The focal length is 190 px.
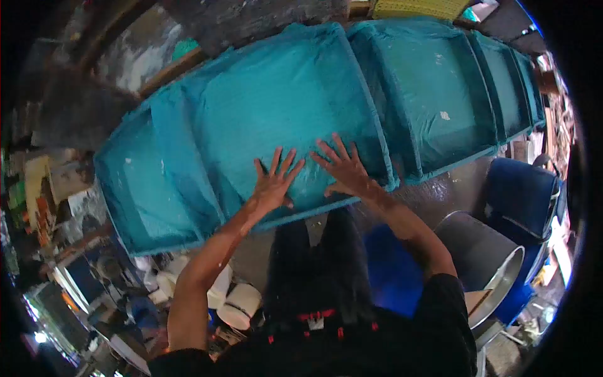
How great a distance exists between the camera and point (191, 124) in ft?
1.618

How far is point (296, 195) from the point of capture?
0.575 metres

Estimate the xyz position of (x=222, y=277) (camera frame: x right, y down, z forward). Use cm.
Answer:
(-54.7, 72.9, 137.4)

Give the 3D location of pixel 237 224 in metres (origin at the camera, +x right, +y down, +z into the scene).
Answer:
(-0.114, 0.081, 0.407)

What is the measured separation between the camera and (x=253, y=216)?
44.5 centimetres

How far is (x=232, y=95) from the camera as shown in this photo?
507mm

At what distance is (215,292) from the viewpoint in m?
1.245

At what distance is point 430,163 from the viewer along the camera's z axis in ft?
1.748

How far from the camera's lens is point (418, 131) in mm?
497

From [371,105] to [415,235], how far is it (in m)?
0.343

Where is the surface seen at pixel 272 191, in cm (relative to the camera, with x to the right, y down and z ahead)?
(-4.2, 0.9, 49.5)

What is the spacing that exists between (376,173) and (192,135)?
0.551m

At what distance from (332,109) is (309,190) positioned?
250 mm

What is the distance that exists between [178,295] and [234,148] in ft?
1.397

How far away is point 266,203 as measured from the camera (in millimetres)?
480

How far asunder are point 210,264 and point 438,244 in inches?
17.86

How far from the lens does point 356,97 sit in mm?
489

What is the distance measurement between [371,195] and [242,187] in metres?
0.374
